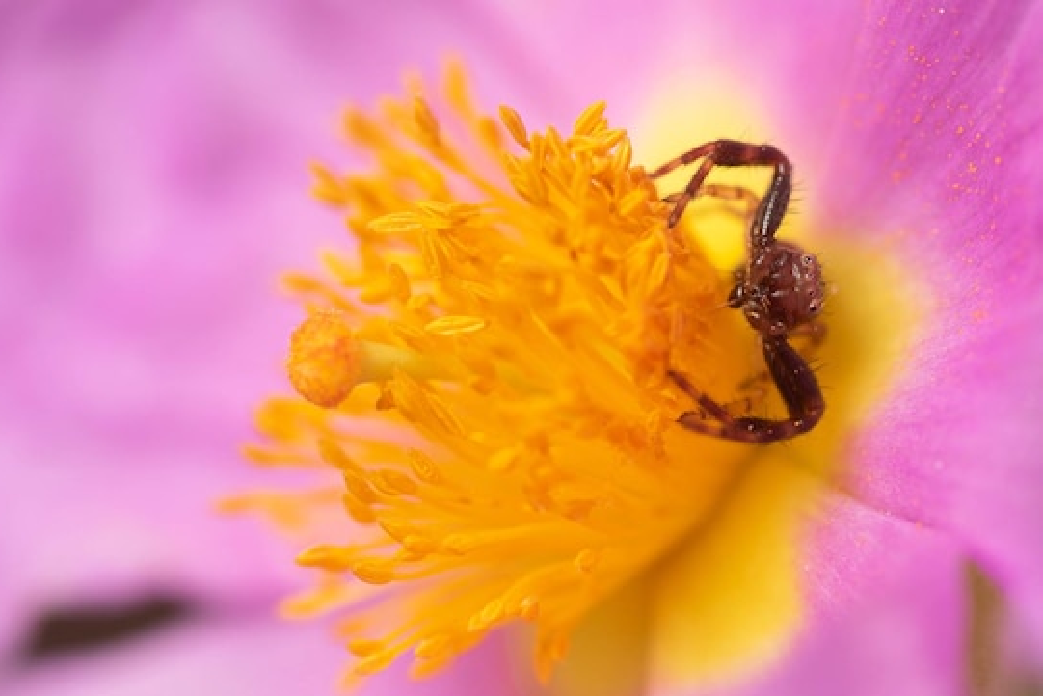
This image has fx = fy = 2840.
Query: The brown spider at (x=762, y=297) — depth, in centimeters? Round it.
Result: roughly 8 centimeters
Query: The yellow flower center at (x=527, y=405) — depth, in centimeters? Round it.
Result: roughly 8 centimeters
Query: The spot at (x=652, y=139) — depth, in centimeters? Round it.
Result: roughly 9 centimeters
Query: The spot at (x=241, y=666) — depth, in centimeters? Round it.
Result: roughly 10 centimeters
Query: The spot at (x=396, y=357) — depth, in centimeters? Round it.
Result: roughly 8 centimeters
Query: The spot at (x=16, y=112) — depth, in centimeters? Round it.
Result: roughly 11 centimeters
